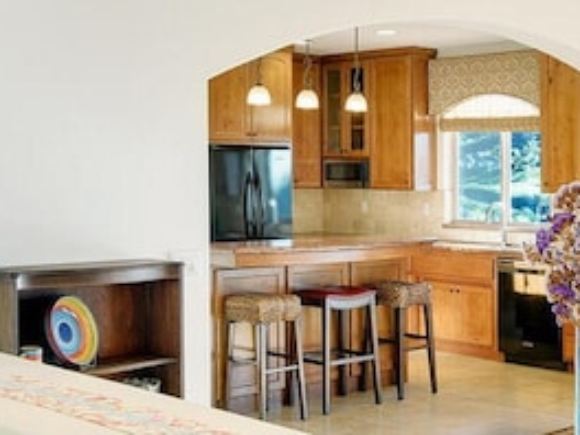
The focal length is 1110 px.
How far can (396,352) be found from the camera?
7.29 metres

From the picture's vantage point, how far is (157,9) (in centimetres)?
481

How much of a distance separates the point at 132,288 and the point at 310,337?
2.38 metres

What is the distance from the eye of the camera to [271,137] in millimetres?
7693

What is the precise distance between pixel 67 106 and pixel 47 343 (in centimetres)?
97

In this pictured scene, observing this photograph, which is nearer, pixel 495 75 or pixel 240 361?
pixel 240 361

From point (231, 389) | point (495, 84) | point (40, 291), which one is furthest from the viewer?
point (495, 84)

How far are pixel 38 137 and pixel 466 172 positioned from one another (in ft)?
18.7

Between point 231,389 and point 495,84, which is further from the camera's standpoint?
point 495,84

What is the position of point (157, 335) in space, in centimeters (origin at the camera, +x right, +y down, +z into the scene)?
(-58, 51, 487)

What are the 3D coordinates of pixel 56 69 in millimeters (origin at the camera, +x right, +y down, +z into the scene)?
(-962, -611, 4539)

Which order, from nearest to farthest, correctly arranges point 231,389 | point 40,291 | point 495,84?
point 40,291 → point 231,389 → point 495,84

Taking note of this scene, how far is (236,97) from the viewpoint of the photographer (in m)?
7.44

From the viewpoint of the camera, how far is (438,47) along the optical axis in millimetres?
9409

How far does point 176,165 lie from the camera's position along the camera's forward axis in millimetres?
4954

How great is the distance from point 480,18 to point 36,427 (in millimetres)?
4114

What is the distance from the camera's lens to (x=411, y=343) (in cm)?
803

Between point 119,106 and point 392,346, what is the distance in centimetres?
329

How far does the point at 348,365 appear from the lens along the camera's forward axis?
23.7 ft

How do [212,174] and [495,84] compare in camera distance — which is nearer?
[212,174]

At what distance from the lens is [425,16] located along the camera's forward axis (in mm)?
5513

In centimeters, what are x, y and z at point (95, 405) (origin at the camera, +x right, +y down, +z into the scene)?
(-42, 40, 242)

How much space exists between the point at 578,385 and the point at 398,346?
585 cm
